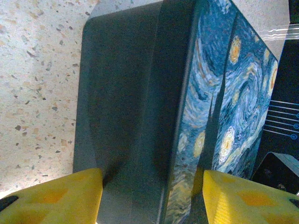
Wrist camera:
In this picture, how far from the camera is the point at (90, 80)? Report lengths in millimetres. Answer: 99 mm
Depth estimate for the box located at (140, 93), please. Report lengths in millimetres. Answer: 73 mm
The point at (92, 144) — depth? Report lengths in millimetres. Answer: 99 mm
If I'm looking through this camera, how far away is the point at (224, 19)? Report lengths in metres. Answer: 0.070 m
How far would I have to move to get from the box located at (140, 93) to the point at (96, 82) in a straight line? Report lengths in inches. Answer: 1.4 in
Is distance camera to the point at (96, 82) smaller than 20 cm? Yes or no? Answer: Yes
